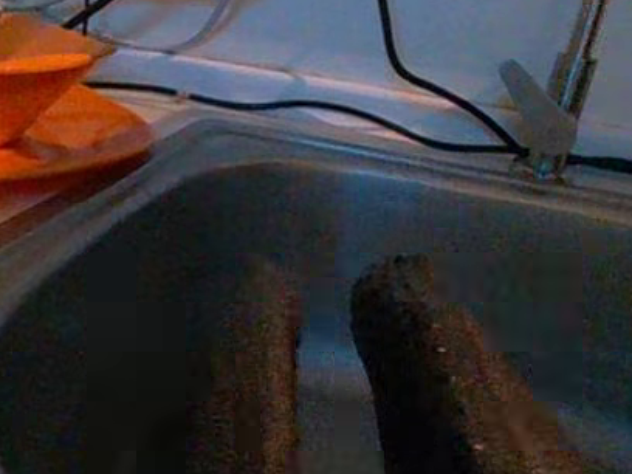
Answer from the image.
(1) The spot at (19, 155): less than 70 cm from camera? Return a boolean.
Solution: true
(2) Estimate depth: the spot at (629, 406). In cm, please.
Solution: 42.8 cm
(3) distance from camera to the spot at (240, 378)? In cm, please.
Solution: 6.8 cm
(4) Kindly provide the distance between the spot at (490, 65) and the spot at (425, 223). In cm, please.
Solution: 14.0 cm
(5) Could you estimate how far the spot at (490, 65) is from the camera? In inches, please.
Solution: 18.4 in
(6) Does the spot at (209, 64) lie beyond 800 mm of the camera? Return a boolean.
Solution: false
